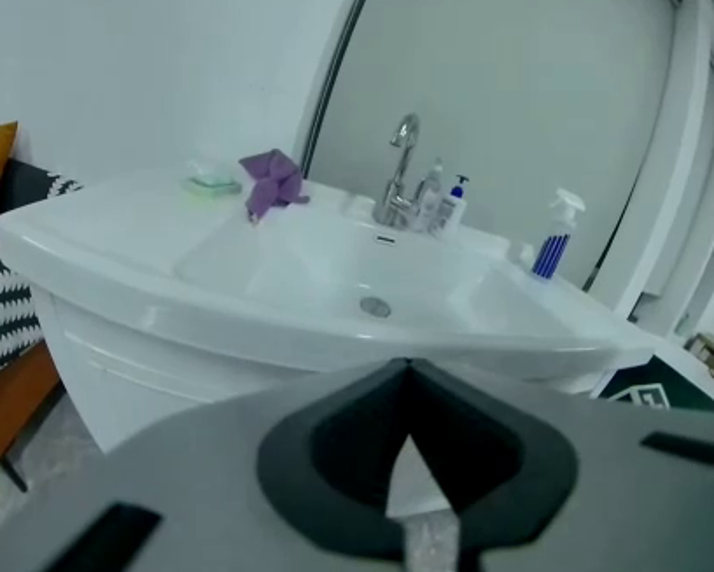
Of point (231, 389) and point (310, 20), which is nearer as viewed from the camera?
point (231, 389)

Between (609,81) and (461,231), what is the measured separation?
104.2 centimetres

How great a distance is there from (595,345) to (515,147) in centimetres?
79.3

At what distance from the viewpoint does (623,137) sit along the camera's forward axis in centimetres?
71.3

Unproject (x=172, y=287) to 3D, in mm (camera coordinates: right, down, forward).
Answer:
(-152, 7, 206)

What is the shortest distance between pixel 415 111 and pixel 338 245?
514 mm

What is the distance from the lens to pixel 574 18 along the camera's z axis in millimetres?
466

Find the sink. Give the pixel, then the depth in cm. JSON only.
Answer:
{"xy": [343, 292], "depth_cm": 57.7}

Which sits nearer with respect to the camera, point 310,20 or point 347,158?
point 310,20

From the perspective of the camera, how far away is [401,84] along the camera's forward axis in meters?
0.651

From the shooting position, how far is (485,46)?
572mm

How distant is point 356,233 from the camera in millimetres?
585

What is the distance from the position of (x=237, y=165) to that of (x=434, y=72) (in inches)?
25.59

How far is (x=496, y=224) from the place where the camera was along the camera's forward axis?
0.910 meters

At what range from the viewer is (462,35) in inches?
22.03

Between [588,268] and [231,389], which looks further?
[588,268]

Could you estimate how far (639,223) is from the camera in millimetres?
849

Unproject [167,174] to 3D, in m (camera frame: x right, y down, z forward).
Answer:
(-0.411, -0.213, 0.484)
